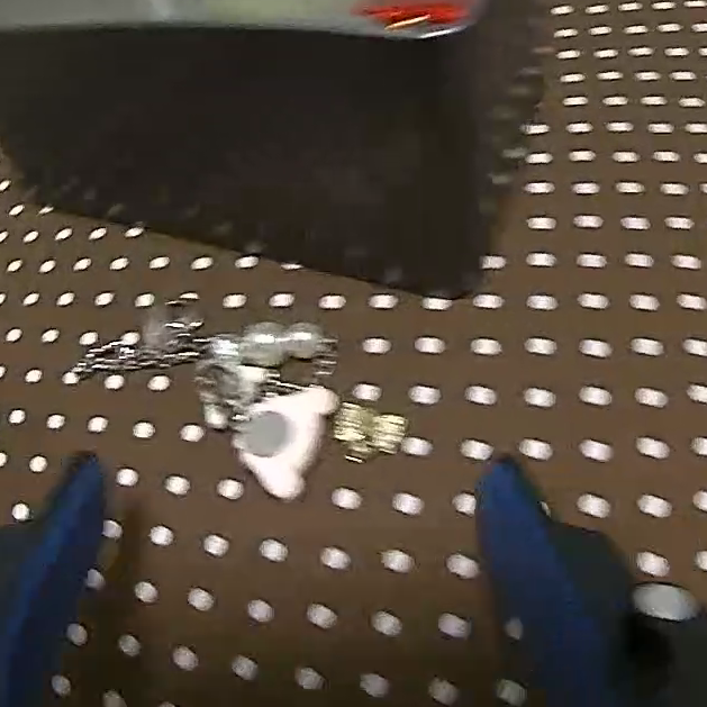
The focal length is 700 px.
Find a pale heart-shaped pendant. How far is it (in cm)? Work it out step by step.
Location: (279, 441)
Edges: (260, 483), (298, 390)
Size in the image = sqrt((298 - 260)**2 + (483 - 390)**2) = 100 px
True size ~ 2.1 cm
Depth = focal length * true size / size in the image = 700 * 2.1 / 100 = 14.7 cm
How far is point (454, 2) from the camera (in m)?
0.193
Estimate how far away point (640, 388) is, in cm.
13.0
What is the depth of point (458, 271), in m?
0.147
